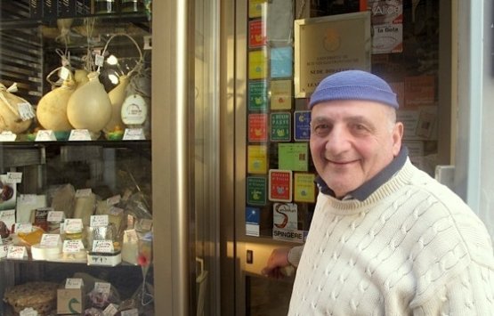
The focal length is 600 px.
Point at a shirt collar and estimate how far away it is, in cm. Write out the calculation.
Position in the image: (372, 182)
Endpoints: (324, 193), (406, 160)
Apparent size = √((406 - 324)² + (193 - 160)²) = 88 px
Physical size ≈ 17.1 cm
Depth = focal length × physical size / apparent size = 600 × 17.1 / 88 = 116.6 cm
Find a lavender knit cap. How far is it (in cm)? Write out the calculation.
Position in the image: (353, 88)
Endpoints: (316, 87), (395, 93)
Apparent size = √((395 - 316)² + (93 - 87)²) = 79 px
Physical size ≈ 15.0 cm
Depth = focal length × physical size / apparent size = 600 × 15.0 / 79 = 113.9 cm
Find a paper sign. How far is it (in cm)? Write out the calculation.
Position in the image: (280, 185)
Endpoints: (279, 170), (281, 201)
Apparent size = √((281 - 279)² + (201 - 170)²) = 31 px
Physical size ≈ 9.8 cm
Depth = focal length × physical size / apparent size = 600 × 9.8 / 31 = 189.7 cm
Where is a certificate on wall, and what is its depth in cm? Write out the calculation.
Position in the image: (329, 48)
Endpoints: (294, 76), (369, 19)
Apparent size = √((369 - 294)² + (76 - 19)²) = 94 px
Physical size ≈ 28.8 cm
Depth = focal length × physical size / apparent size = 600 × 28.8 / 94 = 183.8 cm
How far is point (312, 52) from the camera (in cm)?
183.6
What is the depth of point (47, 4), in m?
1.83
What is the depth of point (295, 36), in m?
1.86
